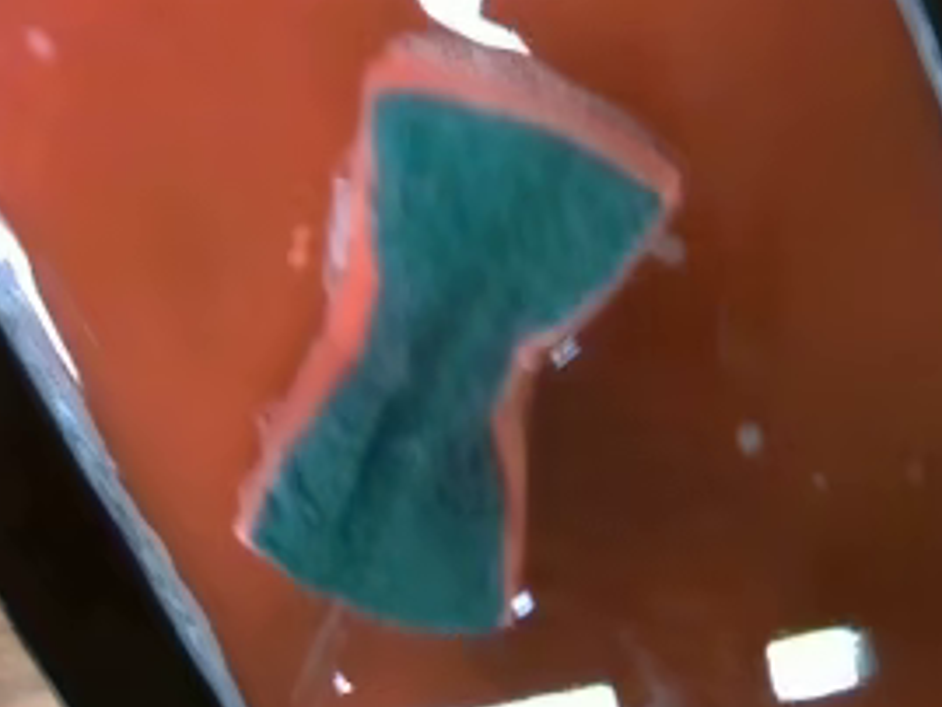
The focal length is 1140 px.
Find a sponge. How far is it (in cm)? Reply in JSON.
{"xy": [432, 362], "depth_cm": 18.5}
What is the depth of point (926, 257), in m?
0.198
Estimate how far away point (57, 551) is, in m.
0.206
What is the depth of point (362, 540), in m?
0.191
